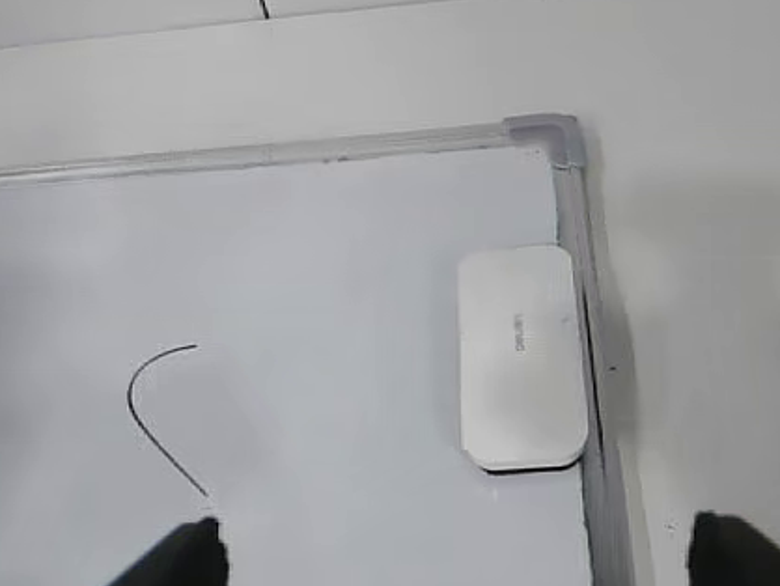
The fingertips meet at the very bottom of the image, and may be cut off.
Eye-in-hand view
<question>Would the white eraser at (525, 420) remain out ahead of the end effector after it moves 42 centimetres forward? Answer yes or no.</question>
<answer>no</answer>
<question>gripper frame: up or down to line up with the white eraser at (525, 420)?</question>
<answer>Move down.</answer>
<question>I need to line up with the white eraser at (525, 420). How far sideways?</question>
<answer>Close to 4.0 centimetres right.</answer>
